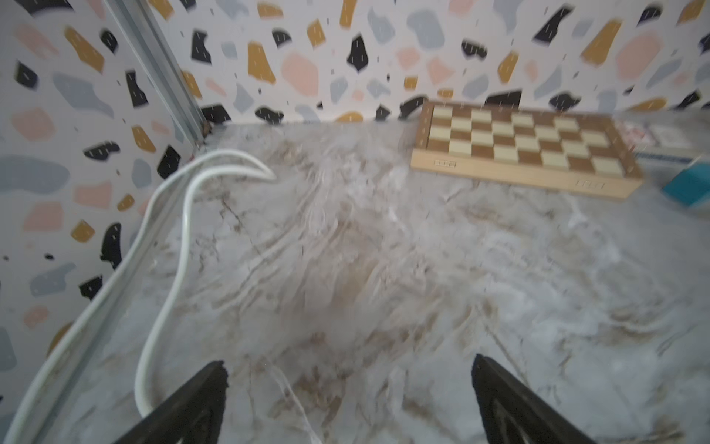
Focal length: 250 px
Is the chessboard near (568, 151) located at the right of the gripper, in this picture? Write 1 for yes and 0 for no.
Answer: 1
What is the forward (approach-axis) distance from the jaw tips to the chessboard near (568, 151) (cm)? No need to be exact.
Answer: 23cm.
